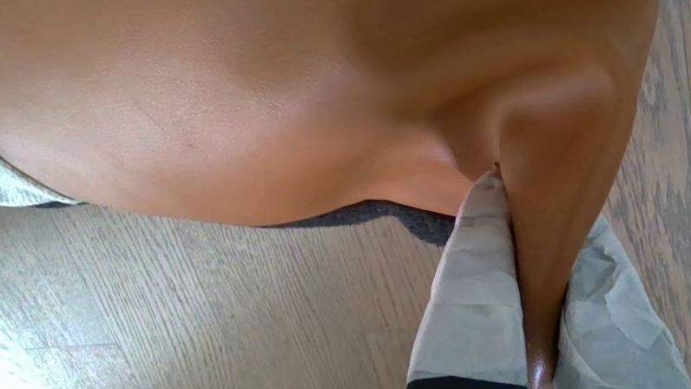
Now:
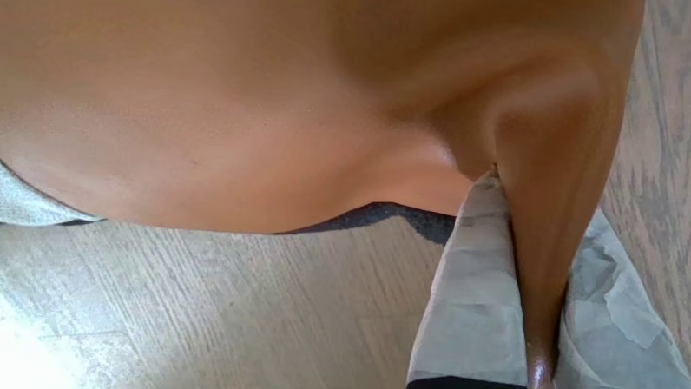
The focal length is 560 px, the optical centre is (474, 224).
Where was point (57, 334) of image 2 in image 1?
[46, 346]
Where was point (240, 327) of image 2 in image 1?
[240, 341]
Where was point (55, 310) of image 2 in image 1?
[46, 321]
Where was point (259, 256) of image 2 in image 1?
[264, 267]
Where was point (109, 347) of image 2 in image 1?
[101, 361]
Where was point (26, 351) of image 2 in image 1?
[11, 363]
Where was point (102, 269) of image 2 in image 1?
[98, 278]
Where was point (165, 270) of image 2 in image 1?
[164, 280]
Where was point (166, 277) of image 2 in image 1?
[165, 287]
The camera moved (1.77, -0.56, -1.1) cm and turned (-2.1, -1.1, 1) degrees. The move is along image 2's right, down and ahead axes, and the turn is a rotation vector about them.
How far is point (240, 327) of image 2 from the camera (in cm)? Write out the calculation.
Same point in image 1: (240, 341)
Lens distortion: small
Without the rotation = (240, 341) rotated by (2.1, 1.1, -1) degrees = (256, 323)
Shift in x = 256 - 240 = 16 px
Pixels from centre = 256 - 474 = -218 px
Depth = (focal length * move right - pixels from centre * move ahead) / shift = (560 * 1.77 - (-218) * (-1.1)) / 16 = (991.2 - 239.8) / 16 = 751.4 / 16 = 47.0 cm
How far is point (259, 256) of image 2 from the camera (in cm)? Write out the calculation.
Same point in image 1: (264, 267)
Lens distortion: small
Without the rotation = (264, 267) rotated by (2.1, 1.1, -1) degrees = (277, 250)
Shift in x = 277 - 259 = 18 px
Pixels from centre = 277 - 474 = -197 px
Depth = (focal length * move right - pixels from centre * move ahead) / shift = (560 * 1.77 - (-197) * (-1.1)) / 18 = (991.2 - 216.7) / 18 = 774.5 / 18 = 43.0 cm
